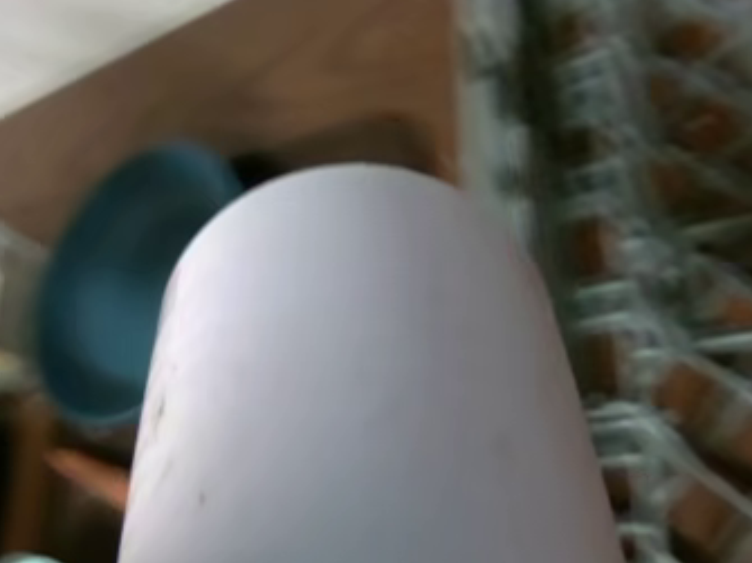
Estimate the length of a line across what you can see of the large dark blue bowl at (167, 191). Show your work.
True size ≈ 20.0 cm
Edges: (61, 408), (184, 144)
Size in pixels = √((184 − 61)² + (408 − 144)²) = 291 px
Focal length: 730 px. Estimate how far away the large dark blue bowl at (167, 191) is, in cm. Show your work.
Depth = focal length × true size / size in pixels = 730 × 20.0 / 291 = 50.2 cm
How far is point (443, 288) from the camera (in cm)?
9.6
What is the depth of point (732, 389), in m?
0.307
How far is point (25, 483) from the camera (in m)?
0.572
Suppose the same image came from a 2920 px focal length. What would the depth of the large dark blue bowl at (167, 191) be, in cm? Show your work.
Depth = focal length × true size / size in pixels = 2920 × 20.0 / 291 = 200.7 cm
